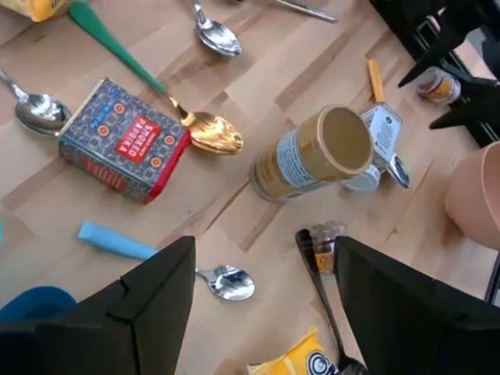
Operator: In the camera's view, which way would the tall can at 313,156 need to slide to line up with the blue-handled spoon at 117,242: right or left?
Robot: left
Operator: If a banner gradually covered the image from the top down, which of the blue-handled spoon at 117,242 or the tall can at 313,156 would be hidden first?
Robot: the tall can
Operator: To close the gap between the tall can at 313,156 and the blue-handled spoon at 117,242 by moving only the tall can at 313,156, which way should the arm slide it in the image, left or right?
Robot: left
